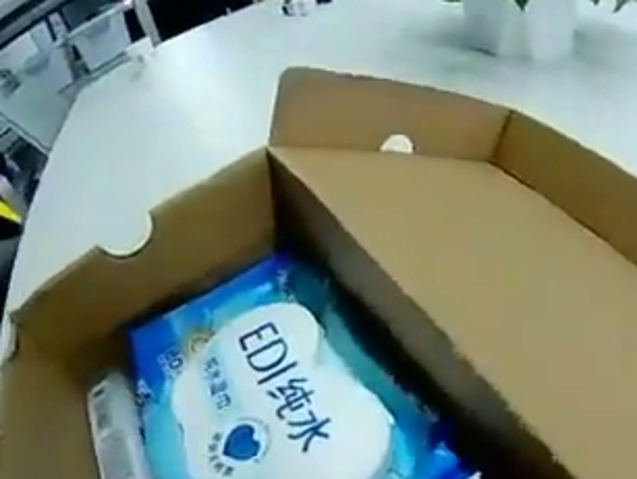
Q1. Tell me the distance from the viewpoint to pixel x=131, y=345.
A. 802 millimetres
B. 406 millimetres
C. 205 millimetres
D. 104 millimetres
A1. C

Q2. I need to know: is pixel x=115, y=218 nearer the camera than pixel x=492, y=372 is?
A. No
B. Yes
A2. A

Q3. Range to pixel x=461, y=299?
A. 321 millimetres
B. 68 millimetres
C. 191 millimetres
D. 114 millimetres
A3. D

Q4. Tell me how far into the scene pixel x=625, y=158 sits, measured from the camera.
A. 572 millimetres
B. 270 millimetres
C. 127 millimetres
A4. B

